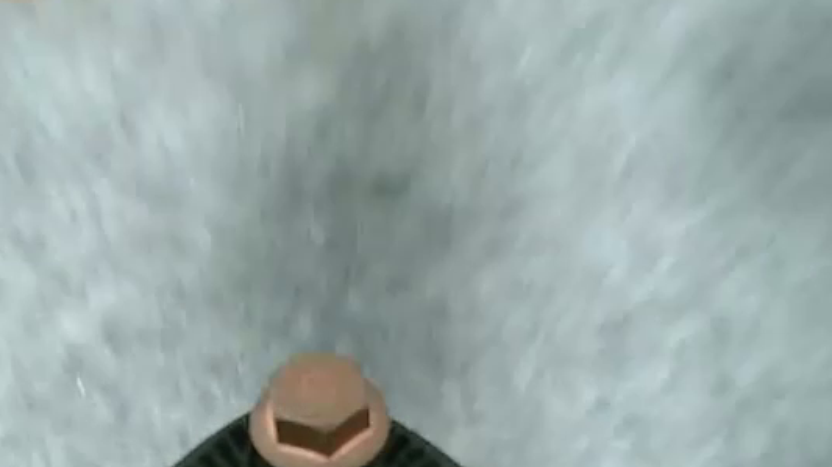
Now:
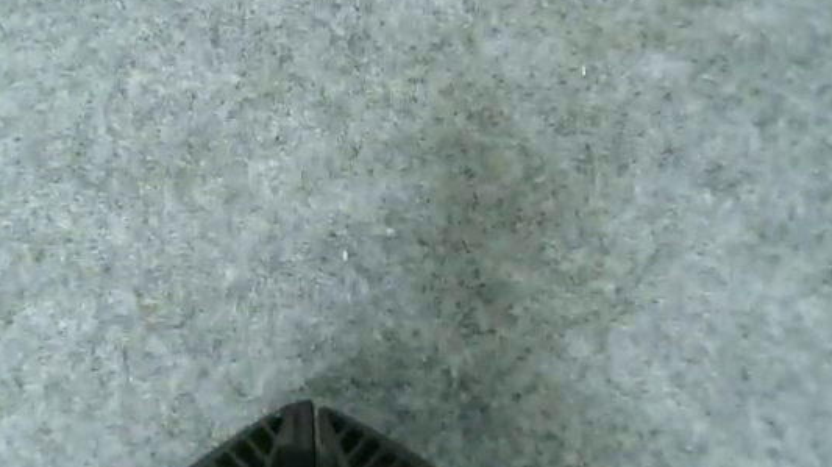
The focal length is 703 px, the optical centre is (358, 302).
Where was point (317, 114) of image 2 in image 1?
[22, 256]
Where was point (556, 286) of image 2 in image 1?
[272, 339]
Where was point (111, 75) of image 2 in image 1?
out of view
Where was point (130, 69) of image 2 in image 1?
out of view
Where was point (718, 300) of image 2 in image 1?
[406, 303]
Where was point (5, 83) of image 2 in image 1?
out of view
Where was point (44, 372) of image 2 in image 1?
out of view
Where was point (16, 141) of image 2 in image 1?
out of view
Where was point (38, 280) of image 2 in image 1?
out of view
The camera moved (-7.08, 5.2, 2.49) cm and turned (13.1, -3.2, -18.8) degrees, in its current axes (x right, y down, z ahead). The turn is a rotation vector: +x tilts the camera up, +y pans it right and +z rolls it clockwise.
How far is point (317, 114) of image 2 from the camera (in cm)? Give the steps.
Same point in image 1: (22, 256)
Lens distortion: small
With the camera's turn undone = (22, 256) rotated by (-13.1, 3.2, 18.8) degrees = (76, 317)
Shift in x = 76 - 317 = -241 px
Pixels from centre = 76 - 358 = -282 px
Depth = (focal length * move right - pixels from centre * move ahead) / shift = (703 * (-7.08) - (-282) * 2.49) / (-241) = (-4977.24 - (-702.18)) / (-241) = -4275.06 / (-241) = 17.7 cm
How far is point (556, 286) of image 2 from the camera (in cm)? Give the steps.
Same point in image 1: (272, 339)
Lens distortion: small
With the camera's turn undone = (272, 339) rotated by (-13.1, 3.2, 18.8) degrees = (275, 477)
Shift in x = 275 - 556 = -281 px
Pixels from centre = 275 - 358 = -83 px
Depth = (focal length * move right - pixels from centre * move ahead) / shift = (703 * (-7.08) - (-83) * 2.49) / (-281) = (-4977.24 - (-206.67)) / (-281) = -4770.57 / (-281) = 17.0 cm
